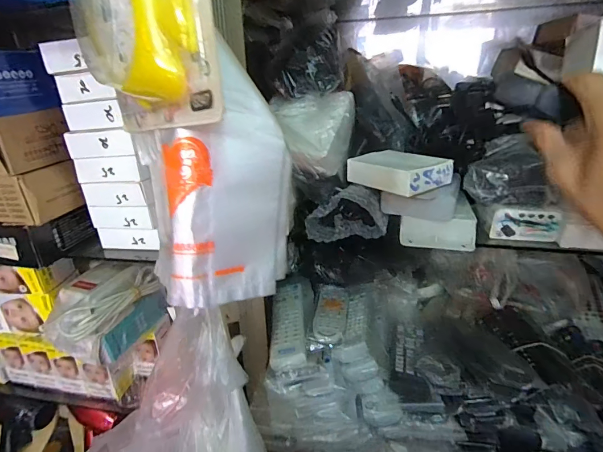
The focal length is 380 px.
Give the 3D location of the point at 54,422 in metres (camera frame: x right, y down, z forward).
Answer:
(-0.508, 0.404, 0.741)

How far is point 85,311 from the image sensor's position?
1.706 feet

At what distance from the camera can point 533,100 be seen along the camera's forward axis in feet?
1.138

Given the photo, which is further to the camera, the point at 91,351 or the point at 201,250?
the point at 91,351

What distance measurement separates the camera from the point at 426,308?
0.660 metres

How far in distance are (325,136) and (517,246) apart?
0.863 ft

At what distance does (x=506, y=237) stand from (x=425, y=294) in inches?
9.38

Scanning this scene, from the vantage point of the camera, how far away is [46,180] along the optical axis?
0.432m

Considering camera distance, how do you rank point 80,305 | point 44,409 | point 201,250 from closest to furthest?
point 201,250
point 80,305
point 44,409

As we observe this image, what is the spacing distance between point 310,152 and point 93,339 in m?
0.402

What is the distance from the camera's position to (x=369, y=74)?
1.665 ft

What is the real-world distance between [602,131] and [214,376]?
345 mm

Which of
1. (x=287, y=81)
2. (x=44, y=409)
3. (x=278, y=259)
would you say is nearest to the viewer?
(x=278, y=259)

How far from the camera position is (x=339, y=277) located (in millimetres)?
664

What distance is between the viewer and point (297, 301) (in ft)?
1.969

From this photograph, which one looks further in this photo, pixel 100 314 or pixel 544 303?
pixel 544 303

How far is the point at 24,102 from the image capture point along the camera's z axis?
0.397 metres

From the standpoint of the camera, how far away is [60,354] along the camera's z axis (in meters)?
0.571

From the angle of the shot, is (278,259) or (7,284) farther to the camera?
(7,284)

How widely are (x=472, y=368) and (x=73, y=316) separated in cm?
53.7

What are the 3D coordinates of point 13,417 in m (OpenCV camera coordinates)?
(-0.550, 0.365, 0.682)

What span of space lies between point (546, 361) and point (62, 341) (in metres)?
0.667

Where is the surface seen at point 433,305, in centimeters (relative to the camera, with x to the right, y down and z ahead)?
(22.1, 13.5, 65.6)
